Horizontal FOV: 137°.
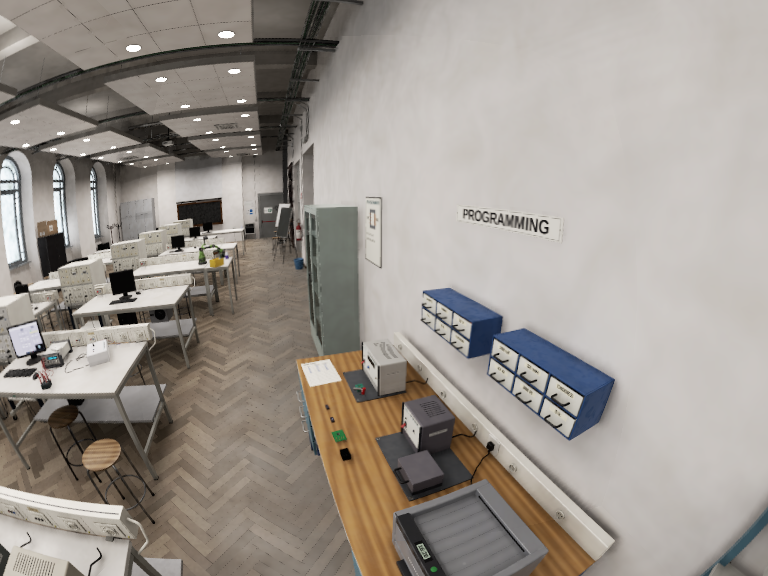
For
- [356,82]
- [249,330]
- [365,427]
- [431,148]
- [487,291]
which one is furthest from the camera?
[249,330]

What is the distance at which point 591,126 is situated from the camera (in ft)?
2.575

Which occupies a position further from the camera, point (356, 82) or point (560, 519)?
point (356, 82)

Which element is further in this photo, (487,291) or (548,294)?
(487,291)

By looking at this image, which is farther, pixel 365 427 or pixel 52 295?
pixel 52 295

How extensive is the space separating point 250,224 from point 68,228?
8.514 meters

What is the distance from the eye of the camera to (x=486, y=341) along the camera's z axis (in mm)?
1350

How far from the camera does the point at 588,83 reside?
74.3 cm

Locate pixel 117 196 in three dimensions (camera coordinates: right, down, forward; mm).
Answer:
(-12755, -4379, 11258)

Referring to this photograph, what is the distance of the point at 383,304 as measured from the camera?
9.314ft

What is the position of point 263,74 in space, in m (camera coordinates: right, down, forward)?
(-2.859, -5.066, 6.103)

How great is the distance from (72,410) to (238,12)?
4.000 metres

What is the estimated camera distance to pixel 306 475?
2179 mm

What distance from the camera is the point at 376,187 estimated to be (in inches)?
107.06

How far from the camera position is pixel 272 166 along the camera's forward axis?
14156mm

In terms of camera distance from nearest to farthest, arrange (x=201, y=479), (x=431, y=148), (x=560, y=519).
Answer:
1. (x=560, y=519)
2. (x=431, y=148)
3. (x=201, y=479)

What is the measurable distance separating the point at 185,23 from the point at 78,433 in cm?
444.2

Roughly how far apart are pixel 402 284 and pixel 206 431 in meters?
2.289

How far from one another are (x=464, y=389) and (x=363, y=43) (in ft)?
10.858

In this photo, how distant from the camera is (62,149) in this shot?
4.905m

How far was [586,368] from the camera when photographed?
0.889m

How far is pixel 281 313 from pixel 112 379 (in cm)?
382.1

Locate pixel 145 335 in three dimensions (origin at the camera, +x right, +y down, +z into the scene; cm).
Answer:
(-212.1, 42.2, 229.7)
